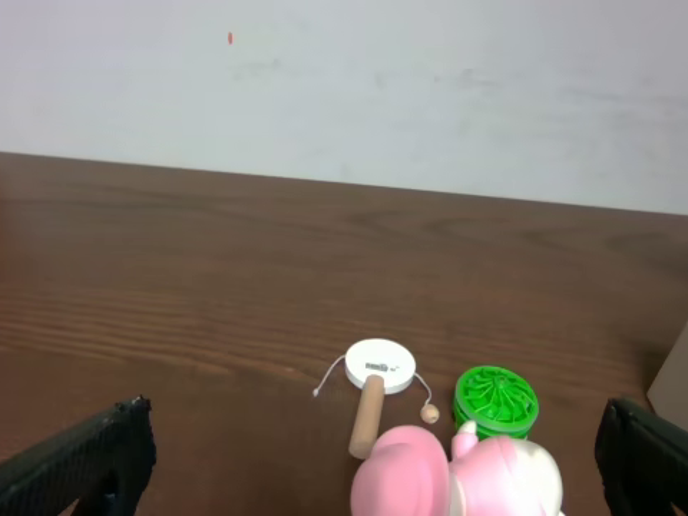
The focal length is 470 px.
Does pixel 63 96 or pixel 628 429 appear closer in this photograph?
pixel 628 429

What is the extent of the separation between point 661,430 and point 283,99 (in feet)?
1.829

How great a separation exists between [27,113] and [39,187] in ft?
0.406

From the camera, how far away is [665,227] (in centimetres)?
55.2

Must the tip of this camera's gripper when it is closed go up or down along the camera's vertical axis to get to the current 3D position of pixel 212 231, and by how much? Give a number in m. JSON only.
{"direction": "up", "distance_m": 0.062}

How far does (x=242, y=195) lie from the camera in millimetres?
577

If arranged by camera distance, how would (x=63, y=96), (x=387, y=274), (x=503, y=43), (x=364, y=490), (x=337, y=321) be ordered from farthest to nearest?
(x=63, y=96)
(x=503, y=43)
(x=387, y=274)
(x=337, y=321)
(x=364, y=490)

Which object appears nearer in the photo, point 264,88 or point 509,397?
point 509,397

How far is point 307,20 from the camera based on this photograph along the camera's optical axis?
1.704 ft

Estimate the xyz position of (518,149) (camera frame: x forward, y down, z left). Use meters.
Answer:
(0.560, -0.133, -0.214)

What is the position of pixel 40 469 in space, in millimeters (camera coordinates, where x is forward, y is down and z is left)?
(70, 31, 44)

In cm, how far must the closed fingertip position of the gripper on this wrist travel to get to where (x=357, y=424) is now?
19.4

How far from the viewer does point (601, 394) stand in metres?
0.320

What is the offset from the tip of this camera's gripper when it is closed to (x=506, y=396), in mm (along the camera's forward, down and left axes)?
(191, 53, -98)

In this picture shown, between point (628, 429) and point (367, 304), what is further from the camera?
point (367, 304)

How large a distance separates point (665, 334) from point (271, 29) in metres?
0.504

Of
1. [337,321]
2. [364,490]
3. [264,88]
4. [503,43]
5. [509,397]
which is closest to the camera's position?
[364,490]

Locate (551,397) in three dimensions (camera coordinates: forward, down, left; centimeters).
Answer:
(31.8, 9.8, -14.5)

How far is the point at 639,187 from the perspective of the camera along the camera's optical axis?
56.3 cm

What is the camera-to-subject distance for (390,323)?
1.248ft

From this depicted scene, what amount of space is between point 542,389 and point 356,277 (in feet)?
0.616

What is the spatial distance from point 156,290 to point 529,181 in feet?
1.475

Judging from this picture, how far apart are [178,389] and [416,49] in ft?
1.397

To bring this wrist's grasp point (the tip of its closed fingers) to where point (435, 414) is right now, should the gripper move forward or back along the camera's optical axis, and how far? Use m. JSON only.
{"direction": "forward", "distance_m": 0.198}

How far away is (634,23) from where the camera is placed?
0.473 meters

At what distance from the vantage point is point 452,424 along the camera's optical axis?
29.6 centimetres

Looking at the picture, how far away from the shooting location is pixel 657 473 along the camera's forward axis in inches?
2.72
